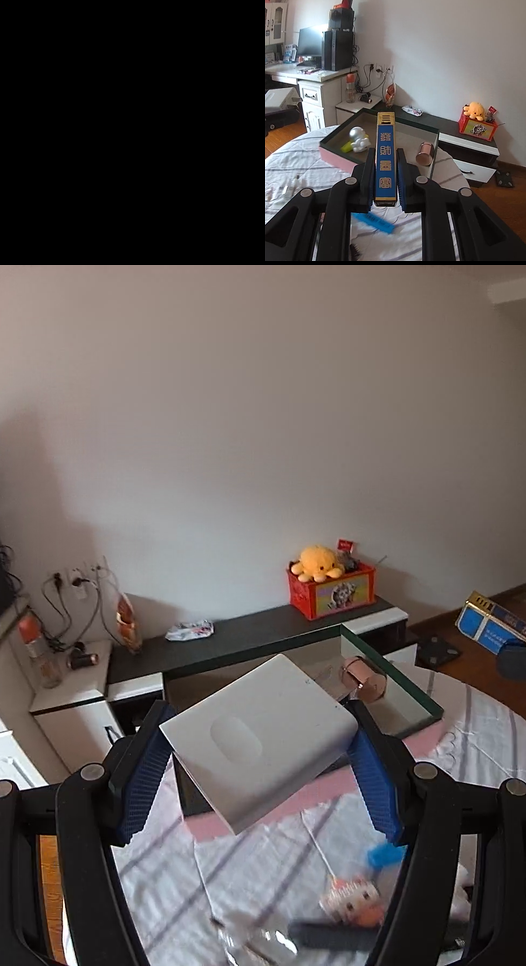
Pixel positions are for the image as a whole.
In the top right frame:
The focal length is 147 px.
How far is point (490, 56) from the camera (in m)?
0.95
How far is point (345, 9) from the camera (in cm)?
102.2
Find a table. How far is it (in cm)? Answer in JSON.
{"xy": [297, 163], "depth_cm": 33.1}
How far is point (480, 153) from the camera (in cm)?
96.3
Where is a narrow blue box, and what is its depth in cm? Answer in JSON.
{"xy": [386, 158], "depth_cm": 9.7}
